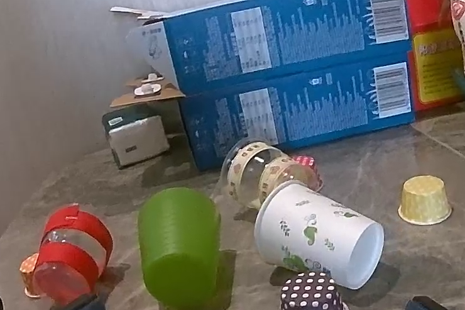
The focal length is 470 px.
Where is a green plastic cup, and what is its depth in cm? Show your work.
Pixel: (179, 252)
Endpoints: (140, 250), (220, 249)
Apparent size = √((220 − 140)² + (250 − 249)²) = 80 px
Real size ≈ 6.2 cm
Depth = focal length × real size / apparent size = 470 × 6.2 / 80 = 36.4 cm
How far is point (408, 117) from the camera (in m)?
0.611
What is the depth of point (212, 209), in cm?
39.0
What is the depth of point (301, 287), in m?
0.305
